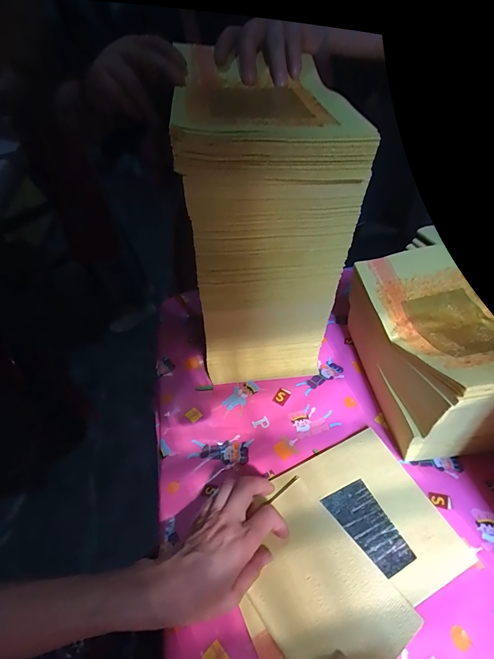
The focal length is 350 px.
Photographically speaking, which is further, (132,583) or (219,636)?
(219,636)

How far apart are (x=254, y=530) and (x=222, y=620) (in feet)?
0.305

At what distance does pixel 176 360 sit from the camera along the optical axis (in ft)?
1.796

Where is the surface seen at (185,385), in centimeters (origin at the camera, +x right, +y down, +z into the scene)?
(-9.2, 8.3, 51.4)

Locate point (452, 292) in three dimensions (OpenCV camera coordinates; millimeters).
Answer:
(259, -46, 436)

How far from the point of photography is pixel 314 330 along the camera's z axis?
44.7cm

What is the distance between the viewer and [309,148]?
0.897 feet

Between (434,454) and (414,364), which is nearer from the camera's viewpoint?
(414,364)

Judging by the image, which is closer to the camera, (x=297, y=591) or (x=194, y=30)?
(x=297, y=591)

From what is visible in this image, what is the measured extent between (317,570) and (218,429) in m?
0.193

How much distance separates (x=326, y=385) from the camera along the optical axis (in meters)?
0.502

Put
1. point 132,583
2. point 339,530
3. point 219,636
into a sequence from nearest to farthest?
point 132,583
point 219,636
point 339,530

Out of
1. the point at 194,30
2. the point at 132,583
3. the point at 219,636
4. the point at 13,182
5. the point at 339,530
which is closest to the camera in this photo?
the point at 132,583

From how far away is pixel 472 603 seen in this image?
325 mm

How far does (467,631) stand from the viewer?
31.3 centimetres

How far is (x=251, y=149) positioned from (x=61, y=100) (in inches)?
17.83

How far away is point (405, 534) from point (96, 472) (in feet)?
3.652

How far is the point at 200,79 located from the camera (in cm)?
35.8

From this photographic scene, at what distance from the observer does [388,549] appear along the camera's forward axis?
355 mm

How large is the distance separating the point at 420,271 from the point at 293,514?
0.333m

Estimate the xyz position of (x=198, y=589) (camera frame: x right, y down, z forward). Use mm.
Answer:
(-39, 211, 282)

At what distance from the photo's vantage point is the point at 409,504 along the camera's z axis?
381mm

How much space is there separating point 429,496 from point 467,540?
5.0 centimetres
